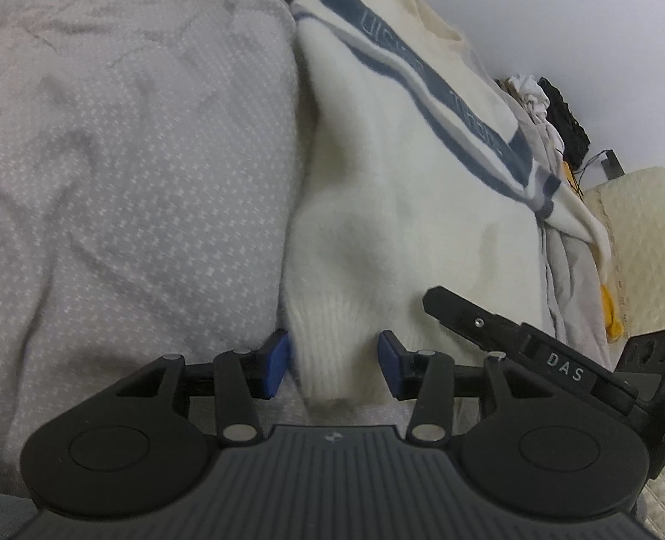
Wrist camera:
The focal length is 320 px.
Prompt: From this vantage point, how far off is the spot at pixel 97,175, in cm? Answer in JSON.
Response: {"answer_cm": 12.1}

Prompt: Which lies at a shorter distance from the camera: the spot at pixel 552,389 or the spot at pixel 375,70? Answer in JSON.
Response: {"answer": "spot at pixel 552,389"}

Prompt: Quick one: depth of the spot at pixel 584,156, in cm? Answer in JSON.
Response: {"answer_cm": 100.9}

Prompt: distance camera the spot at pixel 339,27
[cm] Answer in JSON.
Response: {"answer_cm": 25.3}

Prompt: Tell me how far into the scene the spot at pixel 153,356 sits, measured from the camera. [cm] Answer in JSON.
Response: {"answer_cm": 11.9}

